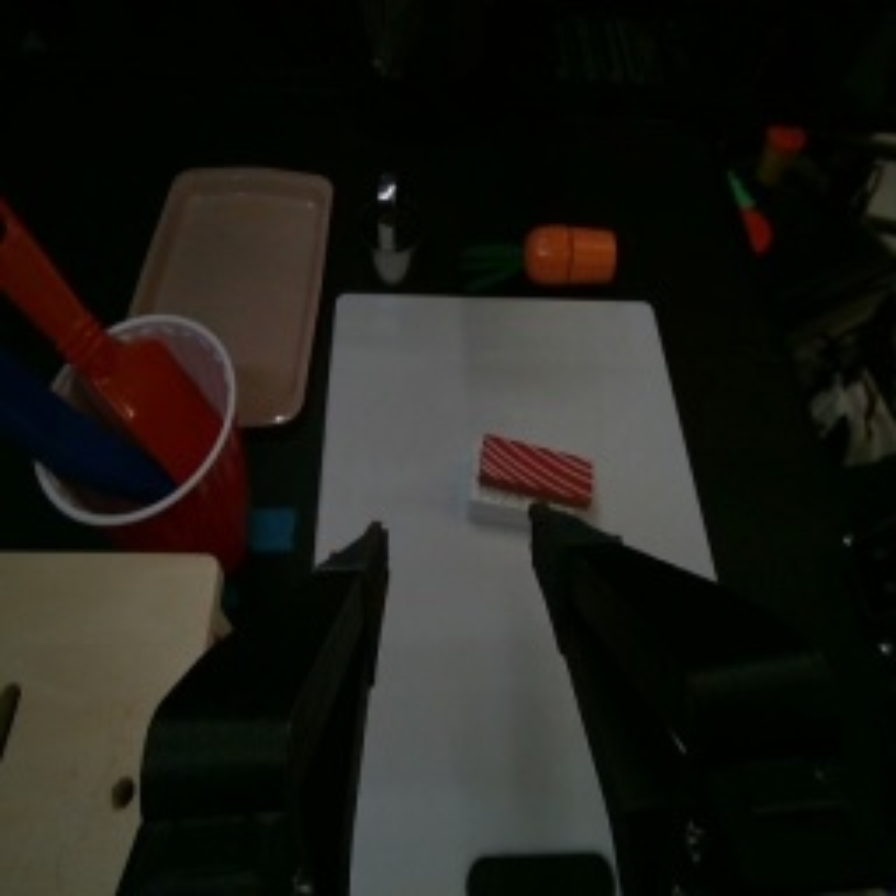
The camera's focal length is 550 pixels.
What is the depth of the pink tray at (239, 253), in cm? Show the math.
Actual size ≈ 13.6 cm
Edges: (141, 281), (315, 304)
Size in the image = √((315 - 141)² + (304 - 281)²) = 176 px
Depth = focal length × actual size / size in the image = 550 × 13.6 / 176 = 42.5 cm
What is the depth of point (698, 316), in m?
0.439
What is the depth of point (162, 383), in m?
0.281
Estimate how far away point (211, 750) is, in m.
0.070
